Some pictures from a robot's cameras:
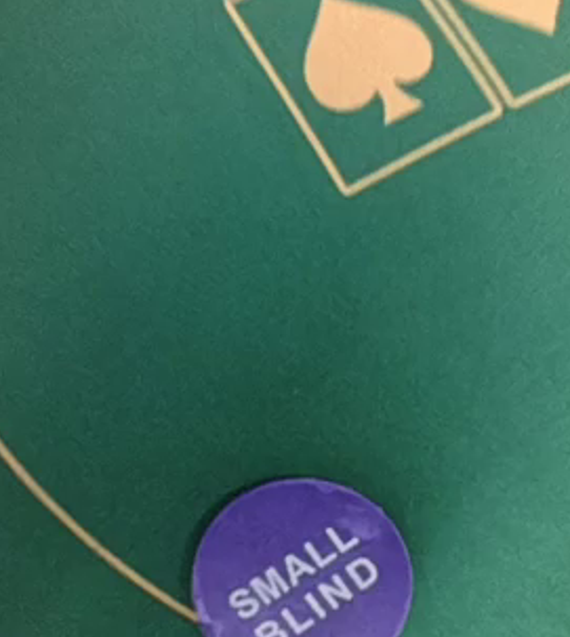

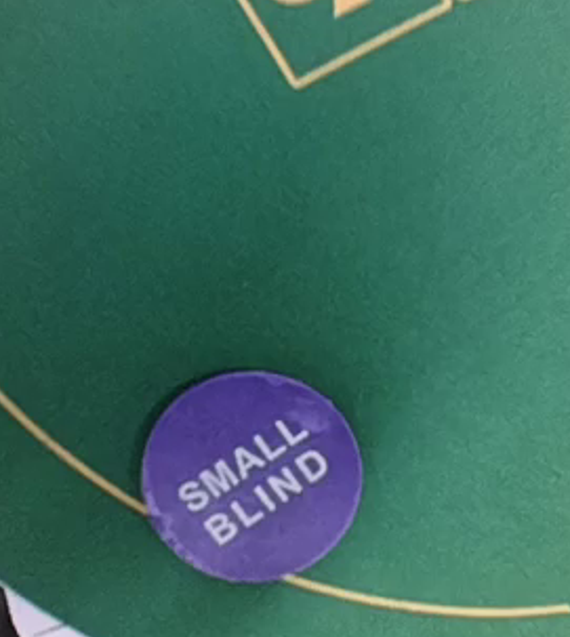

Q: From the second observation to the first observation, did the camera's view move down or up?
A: up
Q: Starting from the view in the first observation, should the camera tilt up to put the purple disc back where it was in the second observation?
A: no
